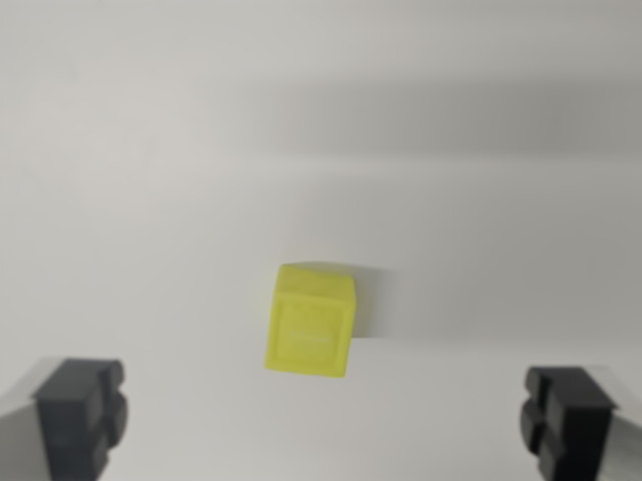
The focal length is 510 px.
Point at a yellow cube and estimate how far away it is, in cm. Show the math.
Location: (315, 301)
Edges: (304, 373), (319, 270)
Apparent size = √((319 - 304)² + (373 - 270)²) = 104 px
Actual size ≈ 7.2 cm
Distance = focal length × actual size / apparent size = 510 × 7.2 / 104 = 35.3 cm
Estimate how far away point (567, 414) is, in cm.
9.0
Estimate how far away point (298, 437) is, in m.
0.406
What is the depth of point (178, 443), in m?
0.407
